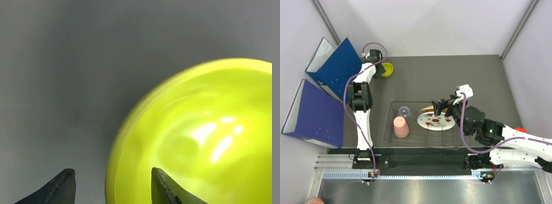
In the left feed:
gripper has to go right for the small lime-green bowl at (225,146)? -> Yes
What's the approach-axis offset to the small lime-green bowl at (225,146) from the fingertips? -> 0.8 in
